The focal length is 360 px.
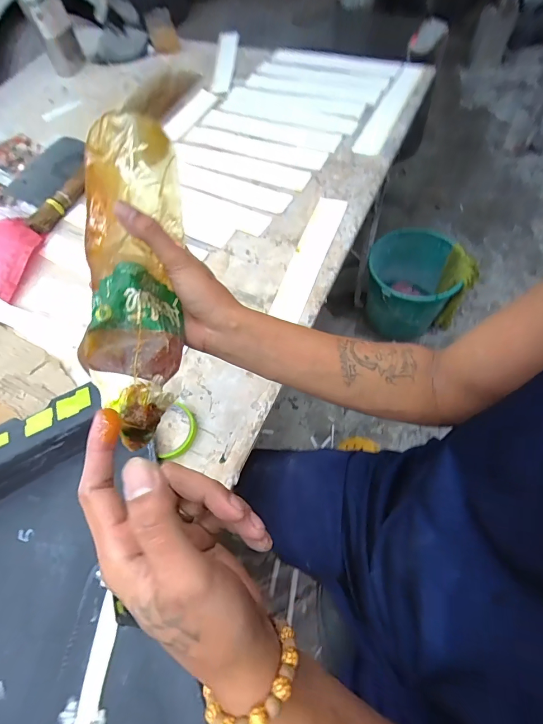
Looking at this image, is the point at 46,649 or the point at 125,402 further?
the point at 46,649

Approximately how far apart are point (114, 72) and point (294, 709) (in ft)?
4.568

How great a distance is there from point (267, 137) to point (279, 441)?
82.3cm

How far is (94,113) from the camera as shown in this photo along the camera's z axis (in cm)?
105.4

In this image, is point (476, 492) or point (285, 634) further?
point (476, 492)

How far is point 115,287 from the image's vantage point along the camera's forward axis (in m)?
0.287

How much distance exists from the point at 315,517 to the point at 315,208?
1.968 feet

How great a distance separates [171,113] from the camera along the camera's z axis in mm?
1012

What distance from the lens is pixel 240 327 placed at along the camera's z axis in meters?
0.326

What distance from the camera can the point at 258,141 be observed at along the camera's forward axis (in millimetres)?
868

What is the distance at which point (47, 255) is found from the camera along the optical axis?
30.43 inches

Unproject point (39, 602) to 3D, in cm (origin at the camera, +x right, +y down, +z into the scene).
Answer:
(-29.1, 30.3, 45.5)

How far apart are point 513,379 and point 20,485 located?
0.611m

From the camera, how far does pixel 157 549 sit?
169mm

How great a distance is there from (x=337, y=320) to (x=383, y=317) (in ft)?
0.632

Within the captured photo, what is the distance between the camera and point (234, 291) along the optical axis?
677 mm

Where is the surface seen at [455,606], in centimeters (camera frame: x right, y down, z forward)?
(14.0, 18.7, 27.6)

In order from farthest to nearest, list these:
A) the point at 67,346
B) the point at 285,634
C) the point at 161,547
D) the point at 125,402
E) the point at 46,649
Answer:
the point at 67,346, the point at 46,649, the point at 125,402, the point at 285,634, the point at 161,547

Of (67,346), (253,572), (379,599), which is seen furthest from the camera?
(253,572)

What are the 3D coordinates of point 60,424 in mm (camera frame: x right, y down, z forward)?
(-286, 85, 489)

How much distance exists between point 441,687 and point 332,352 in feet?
0.880

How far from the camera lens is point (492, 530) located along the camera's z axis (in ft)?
0.883

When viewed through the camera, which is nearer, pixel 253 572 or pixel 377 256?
pixel 253 572
